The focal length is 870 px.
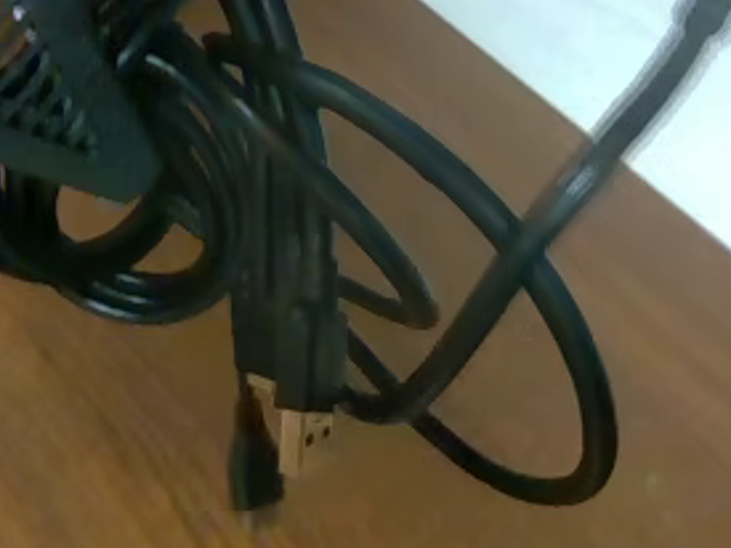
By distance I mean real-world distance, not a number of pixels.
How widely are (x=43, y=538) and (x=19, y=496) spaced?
0.080 feet

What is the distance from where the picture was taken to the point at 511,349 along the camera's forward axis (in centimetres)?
50.8

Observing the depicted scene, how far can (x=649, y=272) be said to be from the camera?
0.578 m

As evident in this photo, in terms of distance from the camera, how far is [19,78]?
0.602 ft

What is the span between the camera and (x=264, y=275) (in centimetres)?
19.3

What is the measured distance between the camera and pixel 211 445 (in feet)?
1.386

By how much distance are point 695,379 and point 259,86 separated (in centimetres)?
41.7

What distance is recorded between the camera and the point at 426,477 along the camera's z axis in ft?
1.438

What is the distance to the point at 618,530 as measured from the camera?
443 millimetres

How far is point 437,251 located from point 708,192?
20.3 cm

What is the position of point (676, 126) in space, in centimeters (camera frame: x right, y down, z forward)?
(21.2, -10.1, 60.3)

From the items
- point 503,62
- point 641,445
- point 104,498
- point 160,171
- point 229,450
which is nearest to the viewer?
point 160,171

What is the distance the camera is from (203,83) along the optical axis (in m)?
0.190

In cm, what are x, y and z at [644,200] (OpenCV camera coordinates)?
(19.8, -5.2, 62.5)

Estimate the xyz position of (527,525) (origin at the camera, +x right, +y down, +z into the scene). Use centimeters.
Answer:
(8.1, 12.6, 43.3)

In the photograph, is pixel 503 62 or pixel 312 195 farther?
pixel 503 62

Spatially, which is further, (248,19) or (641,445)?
(641,445)

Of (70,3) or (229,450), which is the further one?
(229,450)

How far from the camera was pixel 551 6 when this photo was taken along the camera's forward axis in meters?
0.642

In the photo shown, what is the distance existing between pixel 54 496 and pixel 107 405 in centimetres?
5.4

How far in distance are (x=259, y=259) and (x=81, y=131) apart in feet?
0.165

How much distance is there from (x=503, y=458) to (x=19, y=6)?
350mm

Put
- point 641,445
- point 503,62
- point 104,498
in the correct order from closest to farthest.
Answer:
point 104,498
point 641,445
point 503,62
